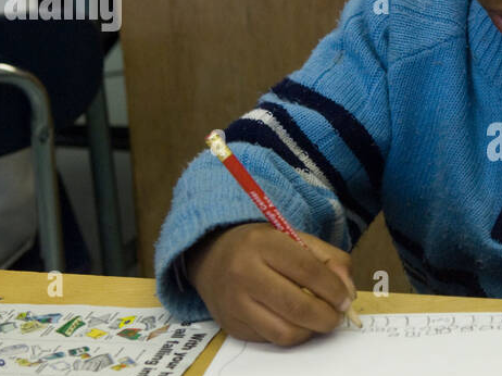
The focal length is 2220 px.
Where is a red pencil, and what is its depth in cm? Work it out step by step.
Position in the image: (262, 199)
Endpoints: (210, 133), (361, 326)
Size in pixels = sqrt((361 - 210)^2 + (326 - 133)^2) = 245 px
True size ≈ 13.6 cm
Distance from the camera = focal length * true size / size in pixels = 2220 * 13.6 / 245 = 123.2 cm
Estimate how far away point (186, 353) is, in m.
1.18
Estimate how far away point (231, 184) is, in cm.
126.1
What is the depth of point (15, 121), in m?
1.89
